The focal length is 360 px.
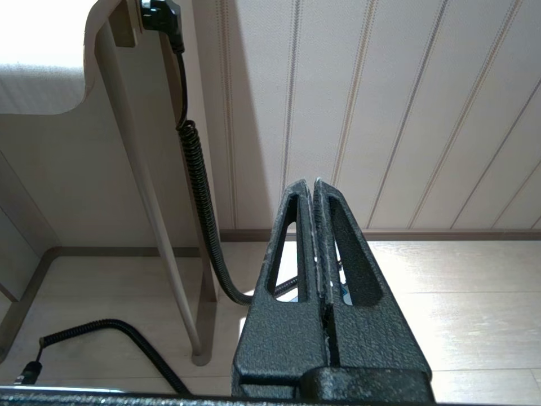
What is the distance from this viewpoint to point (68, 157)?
3.324 feet

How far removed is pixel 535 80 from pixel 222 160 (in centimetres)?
89.6

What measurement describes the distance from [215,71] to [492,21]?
666mm

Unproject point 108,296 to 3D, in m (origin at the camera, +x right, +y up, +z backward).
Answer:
(-0.537, -0.310, -1.221)

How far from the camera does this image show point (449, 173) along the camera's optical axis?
3.976 ft

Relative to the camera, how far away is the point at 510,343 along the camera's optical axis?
1.19m

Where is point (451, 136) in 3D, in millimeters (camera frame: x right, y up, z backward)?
(549, 204, -1091)

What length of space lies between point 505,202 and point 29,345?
1.67 metres

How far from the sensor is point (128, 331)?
1137mm

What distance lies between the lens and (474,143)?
3.652 feet

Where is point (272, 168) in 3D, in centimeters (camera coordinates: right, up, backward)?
(0.6, 11.1, -117.0)

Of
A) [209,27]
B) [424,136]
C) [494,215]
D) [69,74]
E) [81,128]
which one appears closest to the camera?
[69,74]

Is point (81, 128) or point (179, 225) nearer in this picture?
point (81, 128)

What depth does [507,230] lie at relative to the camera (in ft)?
4.80

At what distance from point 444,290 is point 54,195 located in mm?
1349

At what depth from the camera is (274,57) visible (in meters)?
0.89

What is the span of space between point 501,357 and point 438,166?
653 mm

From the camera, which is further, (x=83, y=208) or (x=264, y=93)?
(x=83, y=208)

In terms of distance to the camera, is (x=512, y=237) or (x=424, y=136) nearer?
(x=424, y=136)

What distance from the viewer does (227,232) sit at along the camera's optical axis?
1.39m

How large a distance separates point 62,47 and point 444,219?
1.41 m

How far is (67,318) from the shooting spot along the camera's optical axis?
1.17m

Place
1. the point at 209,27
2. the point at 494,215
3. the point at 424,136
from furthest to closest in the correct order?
1. the point at 494,215
2. the point at 424,136
3. the point at 209,27
